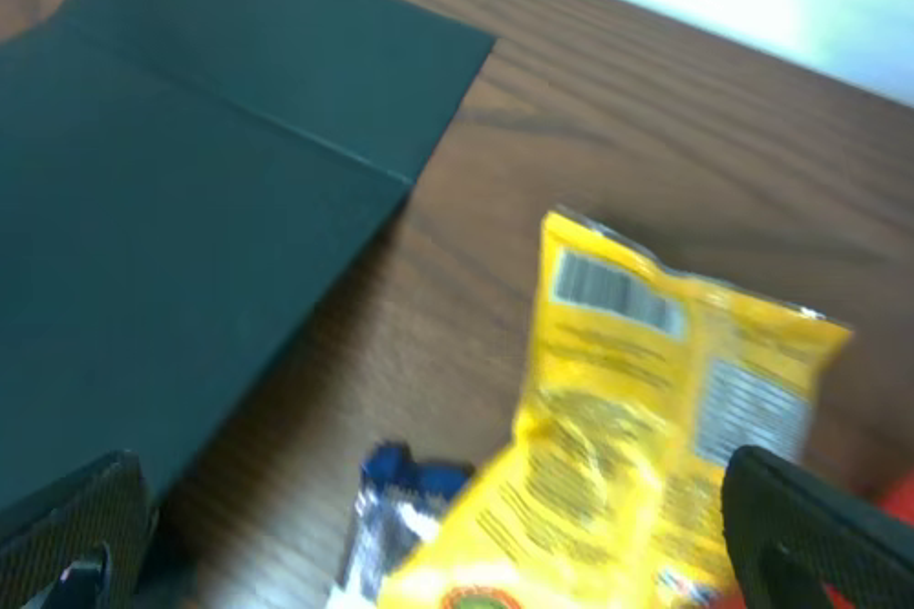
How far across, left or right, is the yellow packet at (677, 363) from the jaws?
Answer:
7.7cm to the right
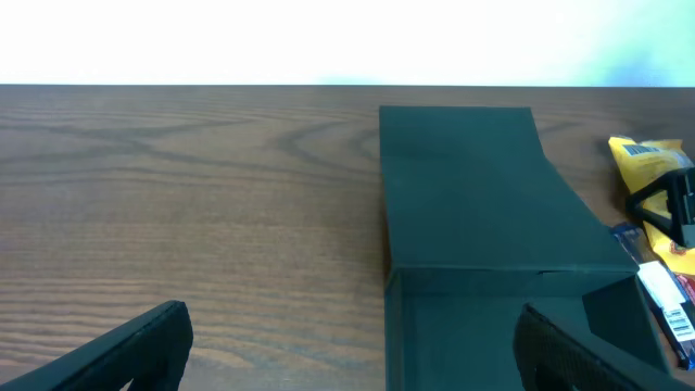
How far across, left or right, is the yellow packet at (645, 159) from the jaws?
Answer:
32.2cm to the right
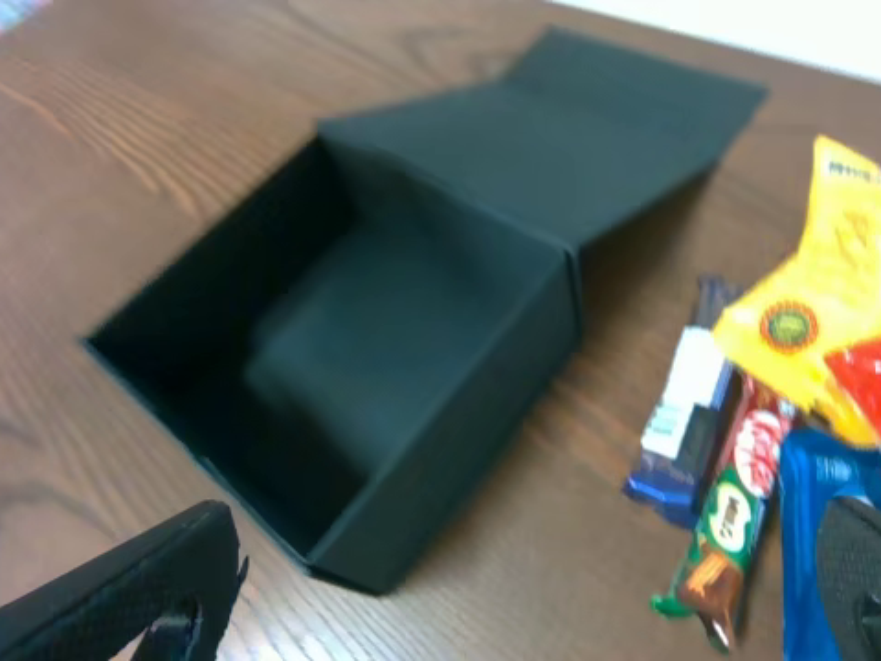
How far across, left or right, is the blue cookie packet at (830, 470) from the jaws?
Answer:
13.4cm to the right
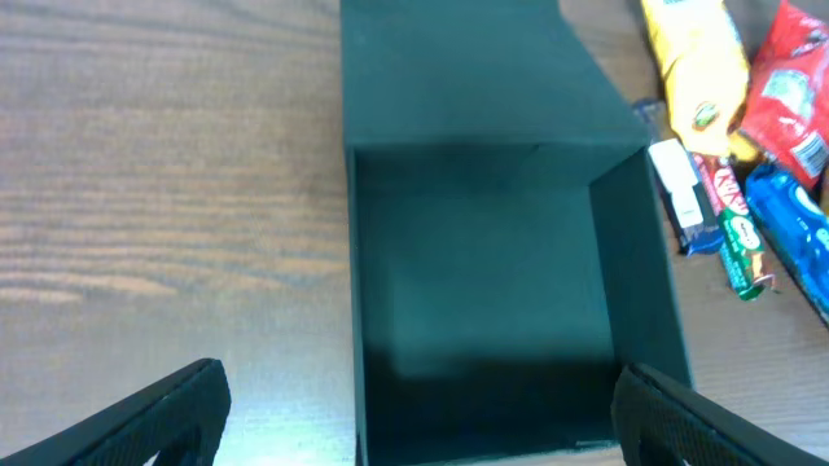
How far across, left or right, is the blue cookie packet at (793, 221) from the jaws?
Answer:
29.8cm to the right
